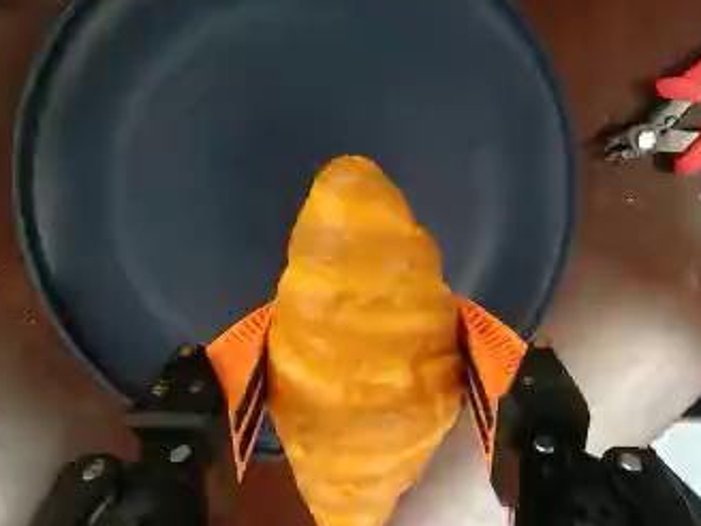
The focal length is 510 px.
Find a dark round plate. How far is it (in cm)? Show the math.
Location: (270, 39)
Endpoints: (15, 174), (556, 91)
Apparent size = sqrt((556 - 15)^2 + (174 - 91)^2) = 547 px
Actual size: about 25.3 cm
Distance = focal length * actual size / apparent size = 510 * 25.3 / 547 = 23.6 cm
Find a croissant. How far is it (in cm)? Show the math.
Location: (364, 366)
Endpoints: (270, 355), (455, 346)
Apparent size = sqrt((455 - 270)^2 + (355 - 346)^2) = 185 px
Actual size: about 5.9 cm
Distance = focal length * actual size / apparent size = 510 * 5.9 / 185 = 16.3 cm
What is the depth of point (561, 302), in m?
0.271
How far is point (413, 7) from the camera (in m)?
0.234
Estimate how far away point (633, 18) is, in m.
0.248
